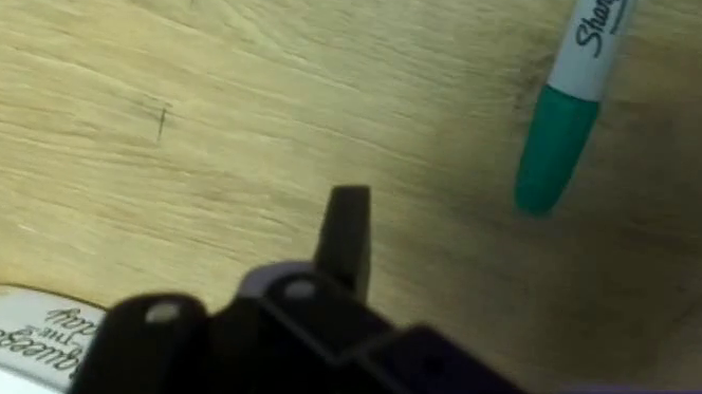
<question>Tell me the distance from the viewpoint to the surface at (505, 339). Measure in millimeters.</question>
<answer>349 millimeters from the camera.</answer>
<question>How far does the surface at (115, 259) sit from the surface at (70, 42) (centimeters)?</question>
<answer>About 10.5 centimeters.</answer>
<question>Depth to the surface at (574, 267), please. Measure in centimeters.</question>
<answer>32.6 centimeters, roughly.</answer>
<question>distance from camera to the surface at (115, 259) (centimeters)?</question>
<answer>Somewhere near 38.5 centimeters.</answer>
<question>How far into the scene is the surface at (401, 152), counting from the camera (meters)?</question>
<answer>The camera is 0.325 meters from the surface at (401, 152).</answer>
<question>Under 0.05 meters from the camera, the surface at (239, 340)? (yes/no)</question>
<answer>No</answer>
